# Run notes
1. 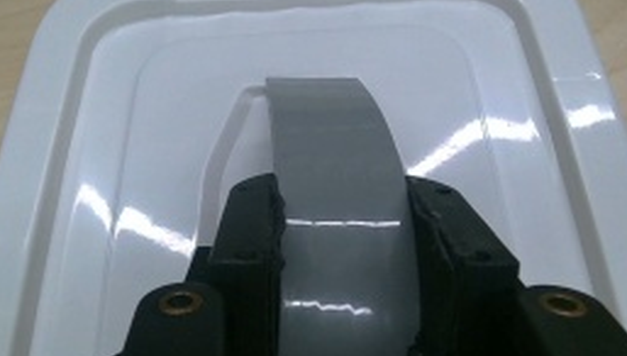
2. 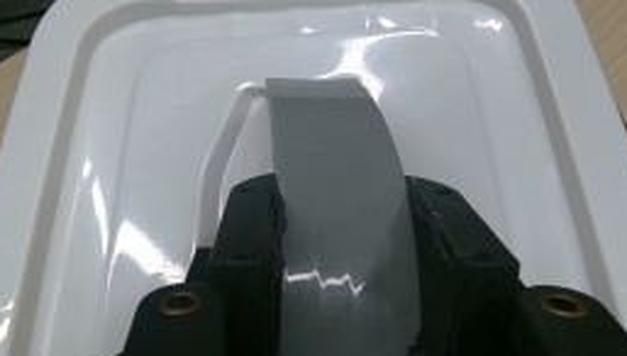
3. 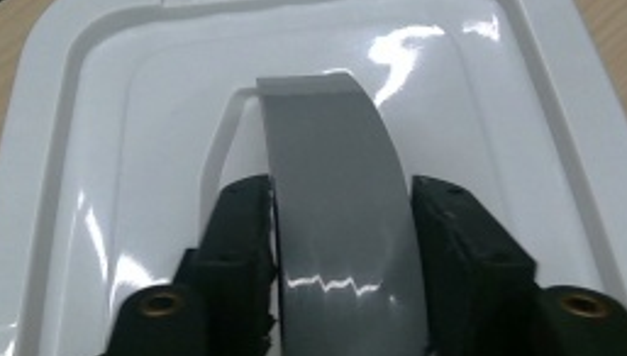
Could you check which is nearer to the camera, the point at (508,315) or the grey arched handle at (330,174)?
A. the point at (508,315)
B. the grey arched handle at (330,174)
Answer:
A
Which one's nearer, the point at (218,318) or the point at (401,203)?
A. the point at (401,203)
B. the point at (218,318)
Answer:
B
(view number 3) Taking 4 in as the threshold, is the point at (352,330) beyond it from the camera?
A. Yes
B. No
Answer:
B
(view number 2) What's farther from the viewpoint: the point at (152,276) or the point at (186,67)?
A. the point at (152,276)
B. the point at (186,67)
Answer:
B
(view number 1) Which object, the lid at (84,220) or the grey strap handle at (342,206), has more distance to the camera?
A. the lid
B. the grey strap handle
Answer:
A
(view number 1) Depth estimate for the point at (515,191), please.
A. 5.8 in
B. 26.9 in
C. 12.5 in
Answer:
A
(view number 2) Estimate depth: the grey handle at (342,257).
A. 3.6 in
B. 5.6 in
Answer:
A
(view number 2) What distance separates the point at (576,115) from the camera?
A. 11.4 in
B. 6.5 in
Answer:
B
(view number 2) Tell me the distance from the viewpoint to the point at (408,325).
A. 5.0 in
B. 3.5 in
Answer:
B
